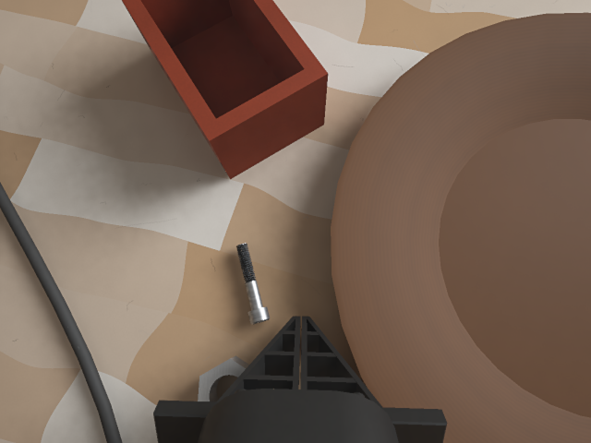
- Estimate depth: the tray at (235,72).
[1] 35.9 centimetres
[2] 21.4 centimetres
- [2]
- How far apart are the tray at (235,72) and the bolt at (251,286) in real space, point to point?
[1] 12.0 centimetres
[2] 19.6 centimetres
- [1]
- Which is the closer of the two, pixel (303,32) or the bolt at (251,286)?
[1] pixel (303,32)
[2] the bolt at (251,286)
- [2]
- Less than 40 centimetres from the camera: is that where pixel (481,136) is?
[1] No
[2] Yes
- [2]
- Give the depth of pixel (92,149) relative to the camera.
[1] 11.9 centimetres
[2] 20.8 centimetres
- [2]
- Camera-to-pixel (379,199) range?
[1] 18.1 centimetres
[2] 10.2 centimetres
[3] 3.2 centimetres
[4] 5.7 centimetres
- [1]
